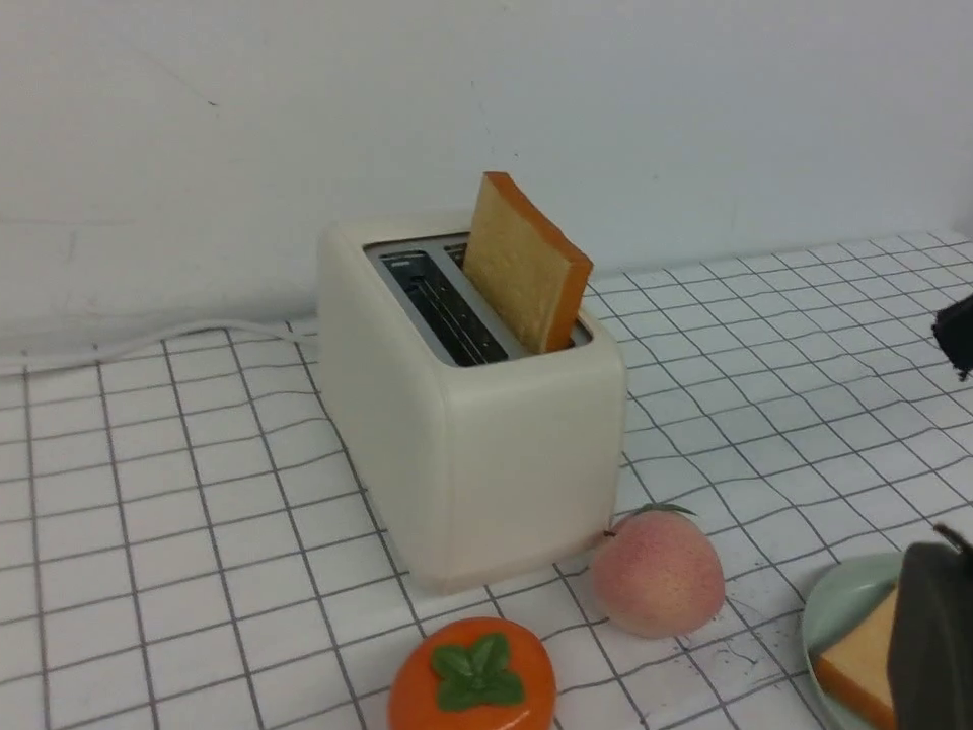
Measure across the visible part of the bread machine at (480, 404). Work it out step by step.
Real size: about 24.5 cm
Endpoints: (426, 214), (528, 570)
Apparent size = sqrt((528 - 426)^2 + (570 - 214)^2) = 370 px
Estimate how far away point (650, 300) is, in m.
0.955
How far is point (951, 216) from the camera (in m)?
1.120
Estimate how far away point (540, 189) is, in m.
0.818
